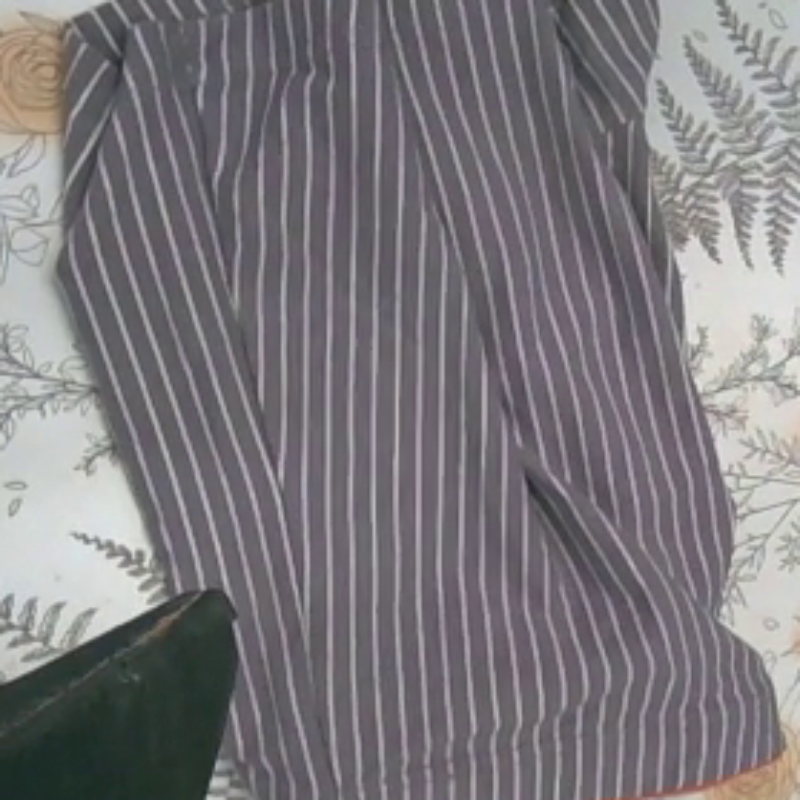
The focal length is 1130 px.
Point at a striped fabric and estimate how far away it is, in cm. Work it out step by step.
Location: (368, 276)
Opposite edges: (127, 465), (687, 370)
Apparent span = √((687 − 127)² + (465 − 370)²) = 568 px
True span ≈ 16.1 cm
Depth = focal length × true span / apparent span = 1130 × 16.1 / 568 = 32.0 cm
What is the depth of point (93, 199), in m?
0.284
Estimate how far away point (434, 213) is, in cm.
30.7
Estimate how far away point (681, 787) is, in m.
0.340
